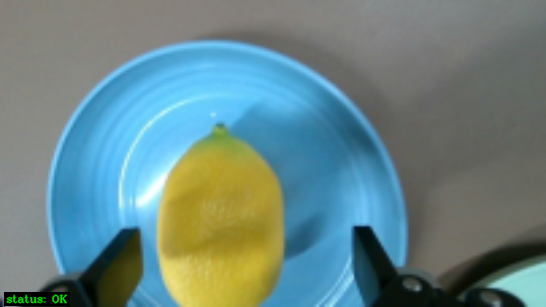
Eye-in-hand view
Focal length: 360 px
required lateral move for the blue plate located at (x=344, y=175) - Right
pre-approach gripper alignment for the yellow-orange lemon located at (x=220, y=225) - Left 1.0cm; up 1.3cm
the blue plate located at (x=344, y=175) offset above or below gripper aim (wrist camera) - Up 1.9cm
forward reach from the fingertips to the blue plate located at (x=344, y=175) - 2.6cm
